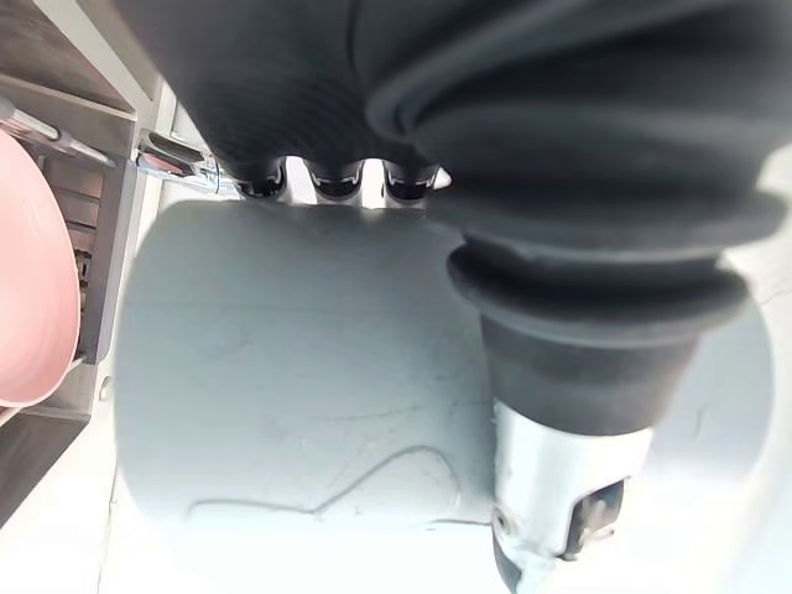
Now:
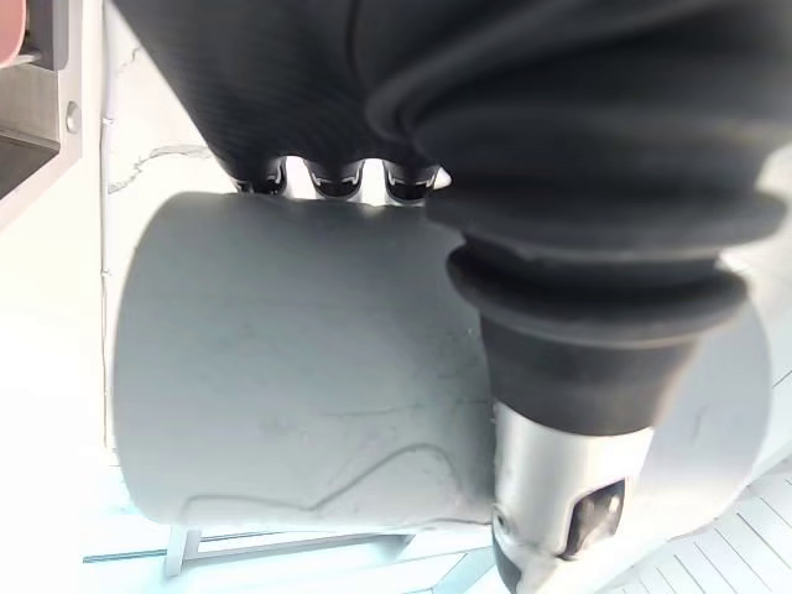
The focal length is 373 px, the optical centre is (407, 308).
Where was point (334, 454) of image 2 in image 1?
moved
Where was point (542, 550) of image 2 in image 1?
moved
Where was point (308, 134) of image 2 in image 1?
on the gripper
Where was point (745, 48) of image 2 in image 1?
on the gripper
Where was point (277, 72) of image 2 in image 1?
on the gripper
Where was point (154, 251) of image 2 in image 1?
moved
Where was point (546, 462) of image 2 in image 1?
moved
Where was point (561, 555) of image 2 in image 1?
moved
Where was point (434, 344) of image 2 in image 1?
moved
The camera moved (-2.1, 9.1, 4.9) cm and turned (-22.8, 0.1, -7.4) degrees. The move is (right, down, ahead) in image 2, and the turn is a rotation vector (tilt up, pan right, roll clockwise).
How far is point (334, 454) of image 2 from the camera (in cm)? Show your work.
Same point in image 1: it moved, so can't triangulate
Depth by eye: about 8.3 cm
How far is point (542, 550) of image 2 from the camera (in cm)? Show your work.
Same point in image 1: it moved, so can't triangulate
Depth by eye: about 7.6 cm
